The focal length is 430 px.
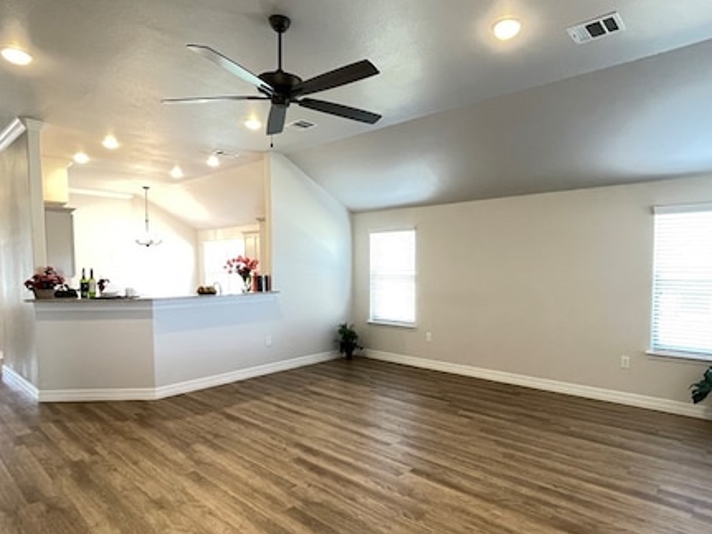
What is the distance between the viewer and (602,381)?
14.7 ft

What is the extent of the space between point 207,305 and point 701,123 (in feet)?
17.3

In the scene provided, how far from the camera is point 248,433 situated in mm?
3730

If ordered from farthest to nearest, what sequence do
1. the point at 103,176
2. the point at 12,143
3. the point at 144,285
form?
the point at 144,285
the point at 103,176
the point at 12,143

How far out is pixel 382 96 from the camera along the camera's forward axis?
391 centimetres

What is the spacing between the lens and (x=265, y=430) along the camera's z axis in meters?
3.80

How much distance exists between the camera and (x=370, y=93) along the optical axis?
3.83 metres

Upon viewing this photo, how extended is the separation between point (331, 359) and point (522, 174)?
3.88 m

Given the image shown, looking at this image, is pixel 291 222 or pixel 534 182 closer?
pixel 534 182

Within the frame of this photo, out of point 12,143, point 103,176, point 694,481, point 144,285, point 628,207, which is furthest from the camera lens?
point 144,285

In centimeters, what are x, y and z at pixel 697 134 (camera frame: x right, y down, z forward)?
(290, -111, 350)

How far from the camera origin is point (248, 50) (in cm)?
314

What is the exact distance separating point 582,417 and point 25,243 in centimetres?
622

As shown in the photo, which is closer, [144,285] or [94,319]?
[94,319]

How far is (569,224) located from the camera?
476 centimetres

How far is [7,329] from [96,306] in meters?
2.03

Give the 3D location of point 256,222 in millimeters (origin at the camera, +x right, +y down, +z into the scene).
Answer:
(-1978, -875, 9002)

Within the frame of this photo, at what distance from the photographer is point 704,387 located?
3572mm

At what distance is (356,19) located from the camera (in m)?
2.73

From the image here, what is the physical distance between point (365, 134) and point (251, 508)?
3.97 m

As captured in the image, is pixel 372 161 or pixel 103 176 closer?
pixel 372 161

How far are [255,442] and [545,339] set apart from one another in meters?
3.44

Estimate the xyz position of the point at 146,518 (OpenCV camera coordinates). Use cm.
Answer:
(-120, 146, 248)
